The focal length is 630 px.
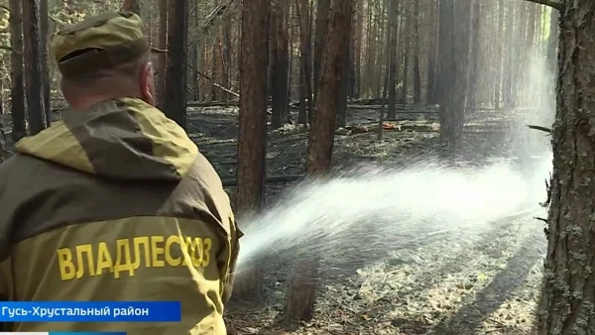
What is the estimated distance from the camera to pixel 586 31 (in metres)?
2.89

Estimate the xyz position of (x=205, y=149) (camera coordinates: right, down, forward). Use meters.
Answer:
(-2.11, -0.42, 14.50)

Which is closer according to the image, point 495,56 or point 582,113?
point 582,113

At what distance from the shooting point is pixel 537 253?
336 inches

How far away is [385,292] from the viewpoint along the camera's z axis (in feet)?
23.3

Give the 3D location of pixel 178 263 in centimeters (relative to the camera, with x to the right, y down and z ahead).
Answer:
(-32, 26, 171)

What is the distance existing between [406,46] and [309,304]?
2933cm

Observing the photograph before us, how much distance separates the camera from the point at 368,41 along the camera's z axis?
3638 cm

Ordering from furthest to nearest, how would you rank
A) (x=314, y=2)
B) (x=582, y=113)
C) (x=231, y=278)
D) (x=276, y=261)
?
(x=314, y=2) → (x=276, y=261) → (x=582, y=113) → (x=231, y=278)

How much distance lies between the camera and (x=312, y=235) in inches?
270

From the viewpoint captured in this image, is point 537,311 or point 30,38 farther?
point 30,38

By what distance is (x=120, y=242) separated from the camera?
5.40 ft

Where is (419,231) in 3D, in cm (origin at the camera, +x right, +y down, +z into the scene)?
(173, 90, 892)

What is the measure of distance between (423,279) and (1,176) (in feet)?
21.2

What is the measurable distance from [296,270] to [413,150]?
313 inches

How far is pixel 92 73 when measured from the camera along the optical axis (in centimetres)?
176

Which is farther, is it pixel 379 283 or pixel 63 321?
pixel 379 283

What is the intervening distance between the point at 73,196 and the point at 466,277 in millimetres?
6664

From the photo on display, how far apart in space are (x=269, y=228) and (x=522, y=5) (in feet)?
104

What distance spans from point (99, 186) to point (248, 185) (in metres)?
5.00

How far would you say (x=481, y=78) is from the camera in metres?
36.0

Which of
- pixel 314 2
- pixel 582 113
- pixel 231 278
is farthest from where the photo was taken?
pixel 314 2

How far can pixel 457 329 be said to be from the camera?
6.22m
